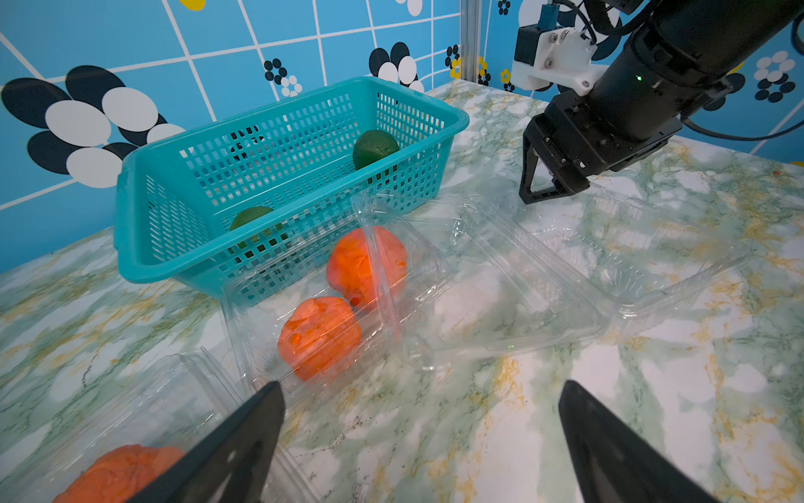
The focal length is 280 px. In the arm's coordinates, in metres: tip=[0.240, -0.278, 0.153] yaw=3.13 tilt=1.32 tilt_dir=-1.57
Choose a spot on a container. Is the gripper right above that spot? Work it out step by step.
Container: at (643, 260)
Going straight down, the gripper lands at: (432, 486)
Offset right in the picture: about 0.236 m
Offset up in the picture: about 0.171 m
Picture right, in the arm's axes = (cos(yaw), sin(yaw)) = (cos(3.13), sin(3.13)) = (-1.000, 0.012)
Picture up, in the arm's axes = (-sin(yaw), cos(yaw)) = (-0.012, -1.000)
Move = offset right * picture right + offset up * picture up = 0.236 * (-1.000, 0.012) + 0.171 * (-0.012, -1.000) = (-0.238, -0.168) m
Target = tip + move = (0.240, -0.278) + (-0.238, -0.168) = (0.002, -0.446) m
Distance to move = sqrt((-0.238)^2 + (-0.168)^2) = 0.291 m
Lined up (within 0.02 m)? 0.291 >= 0.02, so no
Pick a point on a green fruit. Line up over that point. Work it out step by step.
Green fruit: at (375, 145)
Going straight down, the gripper lands at: (432, 486)
Offset right in the picture: about -0.057 m
Offset up in the picture: about 0.319 m
Picture right, in the arm's axes = (cos(yaw), sin(yaw)) = (cos(3.13), sin(3.13)) = (-1.000, 0.012)
Picture up, in the arm's axes = (-sin(yaw), cos(yaw)) = (-0.012, -1.000)
Move = offset right * picture right + offset up * picture up = -0.057 * (-1.000, 0.012) + 0.319 * (-0.012, -1.000) = (0.053, -0.320) m
Target = tip + move = (0.240, -0.278) + (0.053, -0.320) = (0.293, -0.598) m
Distance to move = sqrt(0.053^2 + (-0.320)^2) = 0.324 m
Lined up already (within 0.02 m)? 0.324 >= 0.02, so no
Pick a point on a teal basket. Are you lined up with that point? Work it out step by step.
Teal basket: at (272, 158)
Going straight down, the gripper lands at: (432, 486)
Offset right in the picture: about -0.228 m
Offset up in the picture: about 0.367 m
Picture right, in the arm's axes = (cos(yaw), sin(yaw)) = (cos(3.13), sin(3.13)) = (-1.000, 0.012)
Picture up, in the arm's axes = (-sin(yaw), cos(yaw)) = (-0.012, -1.000)
Move = offset right * picture right + offset up * picture up = -0.228 * (-1.000, 0.012) + 0.367 * (-0.012, -1.000) = (0.224, -0.370) m
Target = tip + move = (0.240, -0.278) + (0.224, -0.370) = (0.464, -0.648) m
Distance to move = sqrt(0.224^2 + (-0.370)^2) = 0.433 m
Lined up (within 0.02 m)? 0.433 >= 0.02, so no
